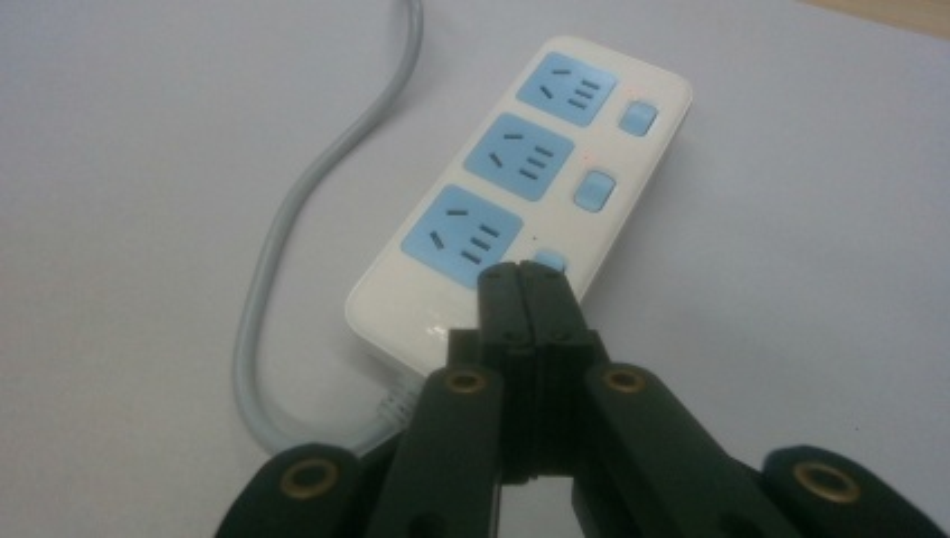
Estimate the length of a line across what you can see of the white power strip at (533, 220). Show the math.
True span ~ 7.0 cm
Edge pixels: (455, 160), (597, 269)
Apparent span = sqrt((597 - 455)**2 + (269 - 160)**2) = 179 px
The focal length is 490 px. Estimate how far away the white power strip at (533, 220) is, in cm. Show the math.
Distance from the camera = focal length * true span / apparent span = 490 * 7.0 / 179 = 19.2 cm
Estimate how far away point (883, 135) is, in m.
0.228
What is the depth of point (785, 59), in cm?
25.1
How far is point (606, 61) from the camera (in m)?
0.213
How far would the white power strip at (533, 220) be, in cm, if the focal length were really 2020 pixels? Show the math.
Distance from the camera = focal length * true span / apparent span = 2020 * 7.0 / 179 = 79.0 cm
